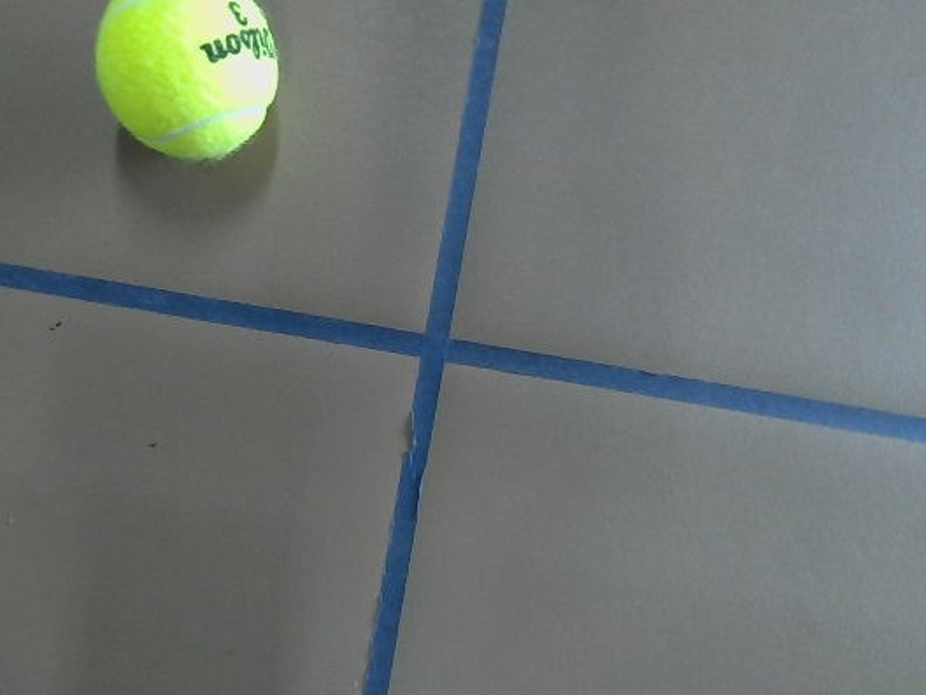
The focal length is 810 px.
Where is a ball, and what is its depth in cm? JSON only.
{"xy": [186, 58], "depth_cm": 28.4}
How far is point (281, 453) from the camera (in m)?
0.341
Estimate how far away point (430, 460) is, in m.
0.340
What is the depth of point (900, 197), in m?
0.340
